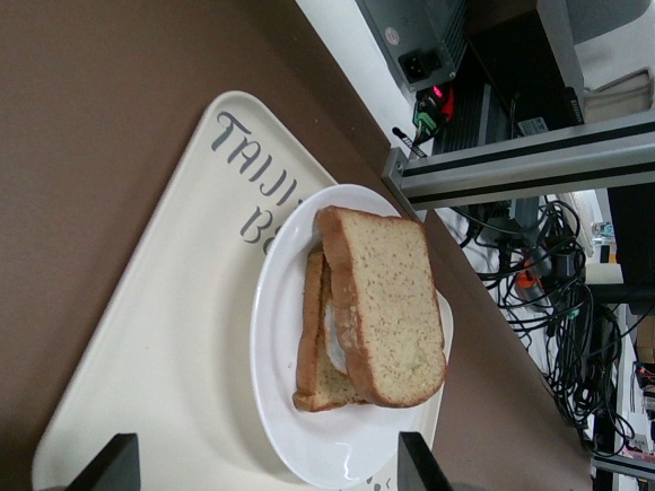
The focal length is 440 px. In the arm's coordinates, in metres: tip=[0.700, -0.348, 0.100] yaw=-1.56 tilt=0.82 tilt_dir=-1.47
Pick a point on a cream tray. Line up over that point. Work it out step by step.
Cream tray: at (157, 374)
Where the gripper would land: (138, 391)
Gap right in the picture ≈ 0.012 m
Gap up in the picture ≈ 0.008 m
Picture right, in the arm's axes = (cos(yaw), sin(yaw)) = (cos(-1.56), sin(-1.56)) = (0.011, -1.000)
Picture up, in the arm's axes = (-sin(yaw), cos(yaw)) = (1.000, 0.011)
Move = gap right × picture right + gap up × picture up = 0.012 × (0.011, -1.000) + 0.008 × (1.000, 0.011) = (0.008, -0.012) m
Target = tip + move = (0.700, -0.348) + (0.008, -0.012) = (0.708, -0.360) m
Distance to move = √(0.008² + (-0.012)²) = 0.014 m
Lined up before moving (within 0.02 m)? 0.014 < 0.02, so yes
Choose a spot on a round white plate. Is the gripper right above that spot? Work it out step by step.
Round white plate: at (306, 435)
Where the gripper would land: (138, 391)
Gap right in the picture ≈ 0.135 m
Gap up in the picture ≈ -0.063 m
Picture right, in the arm's axes = (cos(yaw), sin(yaw)) = (cos(-1.56), sin(-1.56)) = (0.011, -1.000)
Picture up, in the arm's axes = (-sin(yaw), cos(yaw)) = (1.000, 0.011)
Move = gap right × picture right + gap up × picture up = 0.135 × (0.011, -1.000) + (-0.063) × (1.000, 0.011) = (-0.062, -0.136) m
Target = tip + move = (0.700, -0.348) + (-0.062, -0.136) = (0.638, -0.484) m
Distance to move = √((-0.062)² + (-0.136)²) = 0.149 m
Lined up (within 0.02 m)? 0.149 ≥ 0.02, so no
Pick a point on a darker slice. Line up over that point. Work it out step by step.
Darker slice: at (313, 339)
Where the gripper would land: (138, 391)
Gap right in the picture ≈ 0.130 m
Gap up in the picture ≈ 0.013 m
Picture right, in the arm's axes = (cos(yaw), sin(yaw)) = (cos(-1.56), sin(-1.56)) = (0.011, -1.000)
Picture up, in the arm's axes = (-sin(yaw), cos(yaw)) = (1.000, 0.011)
Move = gap right × picture right + gap up × picture up = 0.130 × (0.011, -1.000) + 0.013 × (1.000, 0.011) = (0.014, -0.130) m
Target = tip + move = (0.700, -0.348) + (0.014, -0.130) = (0.714, -0.478) m
Distance to move = √(0.014² + (-0.130)²) = 0.131 m
Lined up before moving (within 0.02 m)? 0.131 ≥ 0.02, so no
